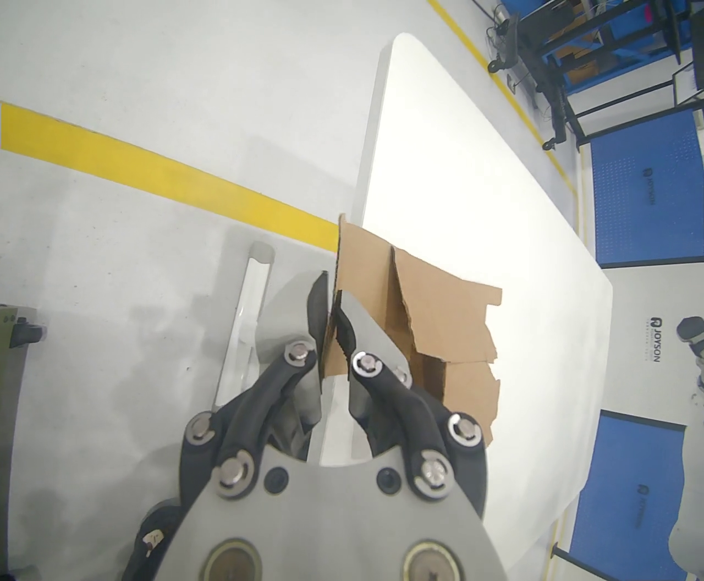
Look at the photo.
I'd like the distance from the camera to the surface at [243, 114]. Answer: around 75 cm
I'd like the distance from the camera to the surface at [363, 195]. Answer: around 18 cm
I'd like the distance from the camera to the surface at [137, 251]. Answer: around 60 cm
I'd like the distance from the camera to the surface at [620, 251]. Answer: around 246 cm
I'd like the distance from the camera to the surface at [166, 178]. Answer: around 64 cm
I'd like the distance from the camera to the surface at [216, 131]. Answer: around 70 cm
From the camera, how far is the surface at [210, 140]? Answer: around 69 cm
